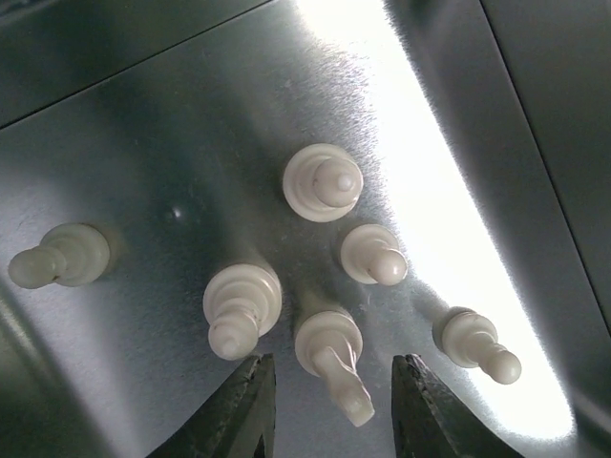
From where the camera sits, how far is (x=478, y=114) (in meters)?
0.112

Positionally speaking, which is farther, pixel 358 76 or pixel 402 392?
pixel 358 76

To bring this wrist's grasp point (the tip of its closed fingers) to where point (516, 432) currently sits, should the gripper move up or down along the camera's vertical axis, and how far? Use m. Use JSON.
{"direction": "down", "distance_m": 0.029}

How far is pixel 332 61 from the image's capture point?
0.107m

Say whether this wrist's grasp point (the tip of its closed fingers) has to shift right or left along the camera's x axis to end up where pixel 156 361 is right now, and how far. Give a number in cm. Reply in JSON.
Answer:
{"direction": "left", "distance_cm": 4.7}

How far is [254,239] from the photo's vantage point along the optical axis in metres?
0.112

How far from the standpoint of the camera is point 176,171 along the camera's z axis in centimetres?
10.8

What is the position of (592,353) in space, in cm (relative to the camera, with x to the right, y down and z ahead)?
(8.9, 3.9, 12.3)

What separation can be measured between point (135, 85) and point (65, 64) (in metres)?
0.017

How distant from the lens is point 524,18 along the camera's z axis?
0.327 feet

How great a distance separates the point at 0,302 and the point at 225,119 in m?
0.076

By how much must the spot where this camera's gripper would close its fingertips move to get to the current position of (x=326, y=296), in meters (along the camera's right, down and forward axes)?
(-0.001, -0.015, 0.020)

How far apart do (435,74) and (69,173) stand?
99 millimetres

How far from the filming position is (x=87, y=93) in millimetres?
104

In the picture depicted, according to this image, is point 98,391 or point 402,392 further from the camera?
point 98,391

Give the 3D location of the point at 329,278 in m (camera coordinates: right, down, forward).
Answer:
(0.007, 0.014, 0.114)

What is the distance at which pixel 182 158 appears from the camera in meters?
0.108

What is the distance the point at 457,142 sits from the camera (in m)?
0.112

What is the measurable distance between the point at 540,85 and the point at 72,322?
13.9cm

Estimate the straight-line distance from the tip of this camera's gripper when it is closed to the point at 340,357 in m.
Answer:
0.006

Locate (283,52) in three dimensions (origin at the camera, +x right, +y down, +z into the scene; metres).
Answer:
(-0.006, -0.046, 0.106)

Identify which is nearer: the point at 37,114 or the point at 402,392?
the point at 402,392

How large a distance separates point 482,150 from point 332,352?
6.9cm

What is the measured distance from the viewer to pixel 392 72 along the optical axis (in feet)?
0.356
